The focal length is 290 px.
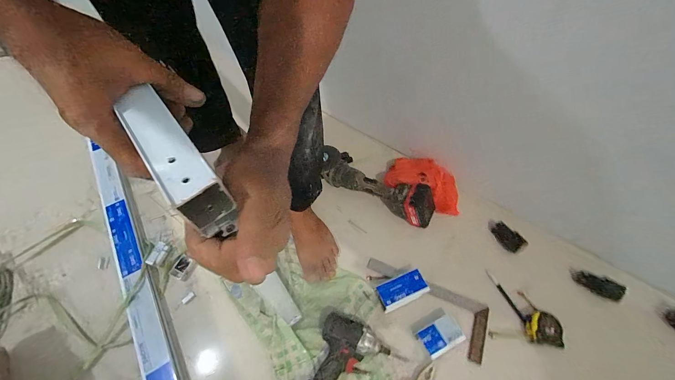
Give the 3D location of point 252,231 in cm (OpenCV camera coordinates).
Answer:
(-6.4, 3.1, 21.6)

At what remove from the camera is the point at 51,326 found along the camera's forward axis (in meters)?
0.690

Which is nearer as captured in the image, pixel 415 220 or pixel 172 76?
pixel 172 76

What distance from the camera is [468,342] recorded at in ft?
2.075

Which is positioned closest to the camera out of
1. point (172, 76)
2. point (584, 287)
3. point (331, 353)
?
point (172, 76)

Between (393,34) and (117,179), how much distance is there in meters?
0.928

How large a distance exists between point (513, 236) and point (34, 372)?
46.38 inches

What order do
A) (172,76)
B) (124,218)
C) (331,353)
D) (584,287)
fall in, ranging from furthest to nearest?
(124,218) > (584,287) > (331,353) > (172,76)

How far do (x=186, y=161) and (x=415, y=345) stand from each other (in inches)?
25.05

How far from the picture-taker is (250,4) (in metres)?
0.437

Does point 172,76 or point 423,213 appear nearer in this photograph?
point 172,76

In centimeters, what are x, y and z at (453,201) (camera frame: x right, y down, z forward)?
(31.3, 3.0, 77.9)

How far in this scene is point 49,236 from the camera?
0.826 metres

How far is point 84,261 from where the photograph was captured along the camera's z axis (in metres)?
0.779

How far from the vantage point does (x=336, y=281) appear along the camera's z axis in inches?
28.77

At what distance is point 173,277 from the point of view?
74.7 cm

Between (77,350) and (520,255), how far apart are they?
109.2 centimetres

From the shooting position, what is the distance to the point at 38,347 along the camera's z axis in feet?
2.184

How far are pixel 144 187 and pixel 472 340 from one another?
981 mm

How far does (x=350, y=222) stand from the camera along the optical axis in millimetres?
834

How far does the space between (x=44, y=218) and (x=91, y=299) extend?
0.370 m

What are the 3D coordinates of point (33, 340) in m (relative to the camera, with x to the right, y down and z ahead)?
(-0.711, 0.351, 0.674)

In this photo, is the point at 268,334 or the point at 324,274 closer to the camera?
the point at 268,334
